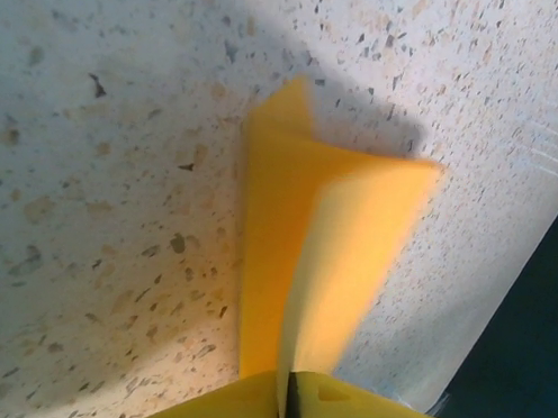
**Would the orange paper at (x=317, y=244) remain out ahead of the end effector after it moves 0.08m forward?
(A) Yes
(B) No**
(B)

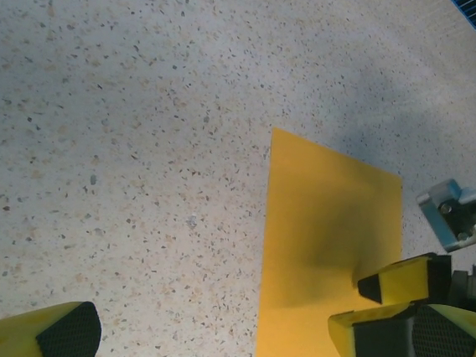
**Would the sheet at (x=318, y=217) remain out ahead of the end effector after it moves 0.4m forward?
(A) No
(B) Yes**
(A)

